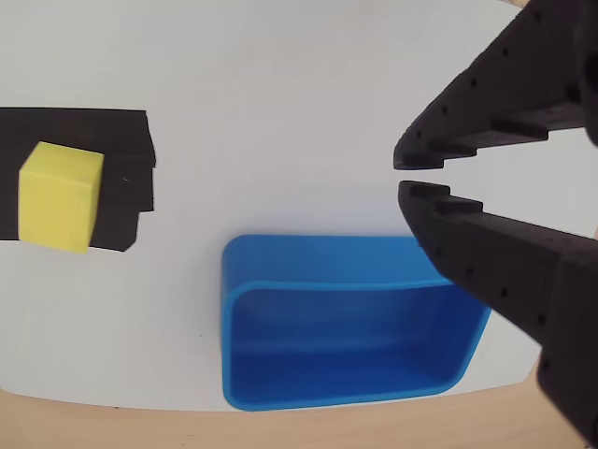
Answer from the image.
- Depth estimate for the cube located at x=61, y=196, please. A rough figure will do.
- approx. 12 in
- How much distance separates the camera from pixel x=137, y=125? A rough figure will do.
- approx. 13 in
- What depth would a depth sensor at the camera report for pixel x=108, y=123? A rough figure will do.
- approx. 12 in
- Compute the depth of pixel x=83, y=176 in camera coordinates. A rough figure will do.
- approx. 12 in
- How far back from the lens is pixel x=323, y=250? A rough figure will do.
- approx. 15 in
- Tell me if pixel x=116, y=124 is nearer to the camera than 6.3 in. (yes/no)
- no
- If I'm looking through this camera, how far away is pixel x=68, y=261? A rough figure will do.
- approx. 14 in
